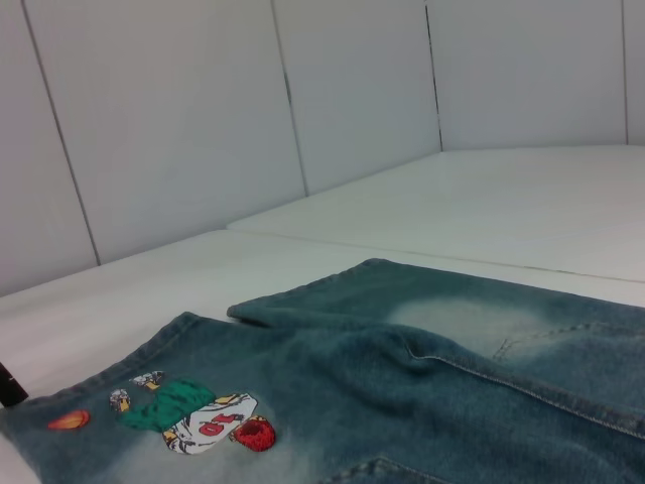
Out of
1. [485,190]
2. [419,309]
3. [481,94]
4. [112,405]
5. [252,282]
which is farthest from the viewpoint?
[481,94]

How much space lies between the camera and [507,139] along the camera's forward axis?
47.59 inches

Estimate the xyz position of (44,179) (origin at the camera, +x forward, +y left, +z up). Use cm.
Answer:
(85.4, 39.3, 8.8)

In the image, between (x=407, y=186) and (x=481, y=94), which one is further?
(x=481, y=94)

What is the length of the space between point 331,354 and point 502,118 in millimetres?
918

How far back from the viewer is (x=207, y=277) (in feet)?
2.437

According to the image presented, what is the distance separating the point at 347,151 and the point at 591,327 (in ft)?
2.585

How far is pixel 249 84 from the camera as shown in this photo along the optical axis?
40.19 inches

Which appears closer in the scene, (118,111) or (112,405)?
(112,405)

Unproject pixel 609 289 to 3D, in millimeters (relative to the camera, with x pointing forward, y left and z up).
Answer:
(507, -231, -38)

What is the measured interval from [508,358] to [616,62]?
0.802 meters

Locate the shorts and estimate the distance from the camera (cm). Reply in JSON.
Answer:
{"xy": [404, 383], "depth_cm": 36.8}

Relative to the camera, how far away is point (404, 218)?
85.1 centimetres

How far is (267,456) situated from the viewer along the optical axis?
35.3cm

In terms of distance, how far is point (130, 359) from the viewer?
0.510 m

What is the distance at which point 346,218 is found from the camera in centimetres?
91.1

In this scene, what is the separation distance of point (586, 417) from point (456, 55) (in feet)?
3.412

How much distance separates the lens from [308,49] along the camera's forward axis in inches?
42.58
